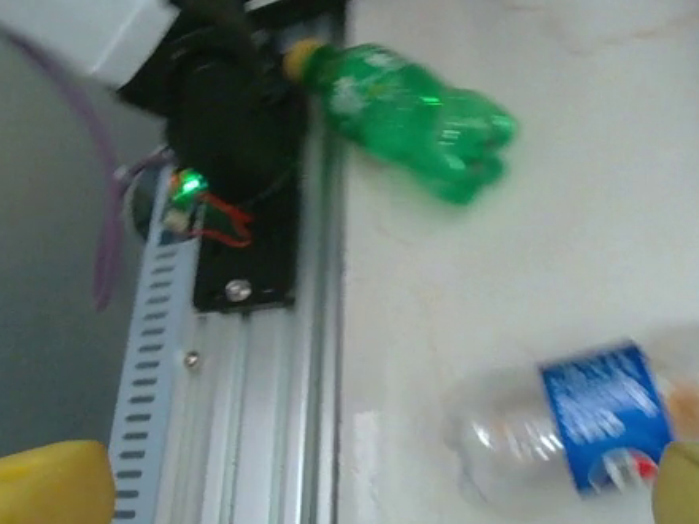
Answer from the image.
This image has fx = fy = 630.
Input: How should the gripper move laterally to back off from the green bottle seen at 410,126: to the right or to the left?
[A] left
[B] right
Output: A
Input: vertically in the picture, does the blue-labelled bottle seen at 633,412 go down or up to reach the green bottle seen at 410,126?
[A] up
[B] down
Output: A
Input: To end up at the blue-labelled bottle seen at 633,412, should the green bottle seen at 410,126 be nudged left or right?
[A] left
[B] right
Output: B
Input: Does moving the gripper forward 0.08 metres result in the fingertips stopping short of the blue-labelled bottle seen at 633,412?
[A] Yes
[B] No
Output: A
